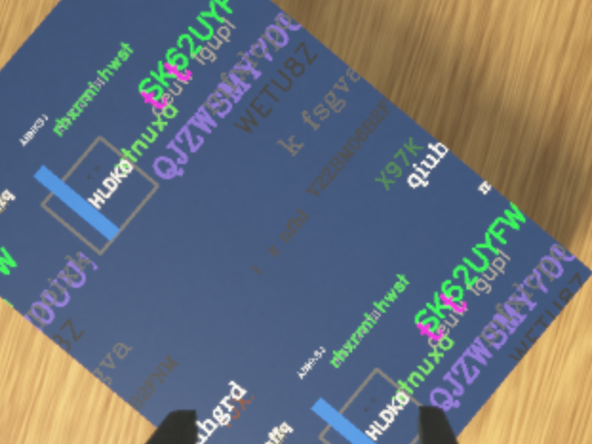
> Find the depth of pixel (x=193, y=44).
Around 25.5 centimetres.
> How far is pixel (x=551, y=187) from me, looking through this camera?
Pixel (x=551, y=187) sits about 27.4 centimetres away.
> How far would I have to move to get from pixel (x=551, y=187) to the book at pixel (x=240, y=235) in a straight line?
About 12.6 centimetres, straight-line.
